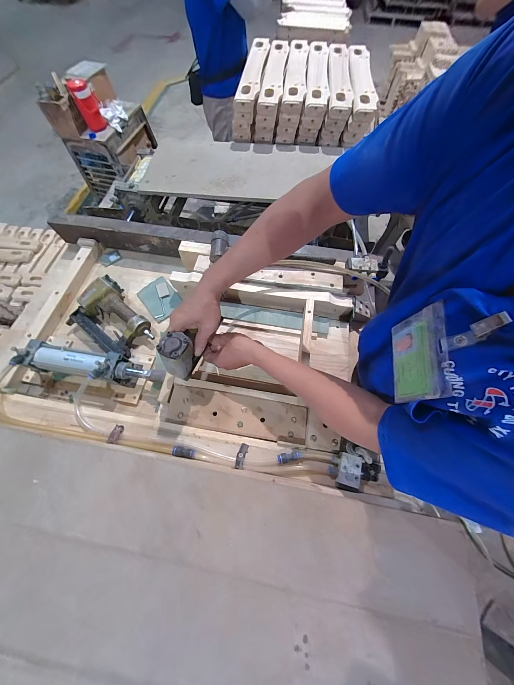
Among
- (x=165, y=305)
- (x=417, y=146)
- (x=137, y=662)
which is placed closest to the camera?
(x=417, y=146)

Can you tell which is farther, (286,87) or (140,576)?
(286,87)

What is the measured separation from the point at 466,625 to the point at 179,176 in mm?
1084

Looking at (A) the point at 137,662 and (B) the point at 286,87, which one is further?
(B) the point at 286,87

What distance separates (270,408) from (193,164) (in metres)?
0.789

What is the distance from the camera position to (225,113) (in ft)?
4.097

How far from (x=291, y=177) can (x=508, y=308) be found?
2.491 ft

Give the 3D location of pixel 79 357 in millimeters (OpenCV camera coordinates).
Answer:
(-400, 34, 532)

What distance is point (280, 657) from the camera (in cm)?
28.3

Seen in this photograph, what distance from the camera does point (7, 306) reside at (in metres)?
1.138

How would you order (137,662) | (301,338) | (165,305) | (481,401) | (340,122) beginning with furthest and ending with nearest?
(340,122), (165,305), (301,338), (137,662), (481,401)

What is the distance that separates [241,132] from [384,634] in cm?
120.4

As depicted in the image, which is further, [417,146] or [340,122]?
[340,122]

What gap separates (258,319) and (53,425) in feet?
1.607

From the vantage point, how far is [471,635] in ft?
0.945

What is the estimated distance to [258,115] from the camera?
739mm

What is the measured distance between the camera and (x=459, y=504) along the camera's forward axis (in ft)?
0.776

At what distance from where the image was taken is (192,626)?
0.295 meters

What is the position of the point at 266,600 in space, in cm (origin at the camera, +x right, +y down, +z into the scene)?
(1.2, 33.2, 30.4)

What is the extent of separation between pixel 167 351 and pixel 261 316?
1.015ft

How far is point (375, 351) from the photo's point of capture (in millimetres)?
374

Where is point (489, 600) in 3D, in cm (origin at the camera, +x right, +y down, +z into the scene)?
(100.4, 111.8, 102.3)

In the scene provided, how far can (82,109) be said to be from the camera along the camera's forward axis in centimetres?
135.0
